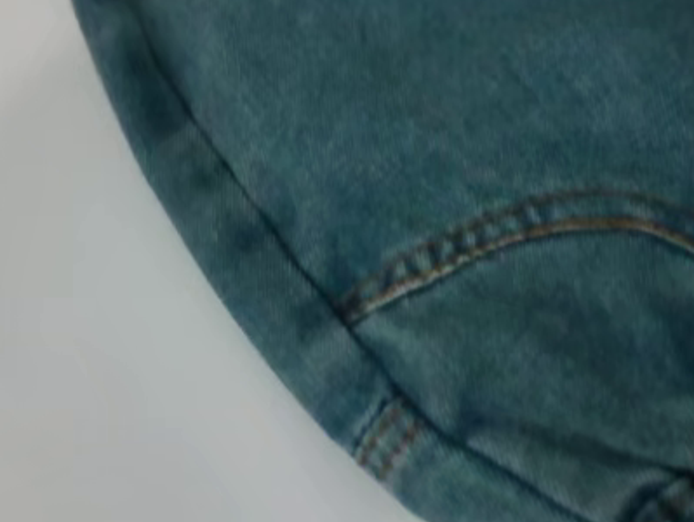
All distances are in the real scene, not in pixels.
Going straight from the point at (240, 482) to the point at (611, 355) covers 10.2 cm.
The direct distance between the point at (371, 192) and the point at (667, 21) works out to 8.5 cm.
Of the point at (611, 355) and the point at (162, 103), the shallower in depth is the point at (611, 355).
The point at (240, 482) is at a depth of 27.8 cm.
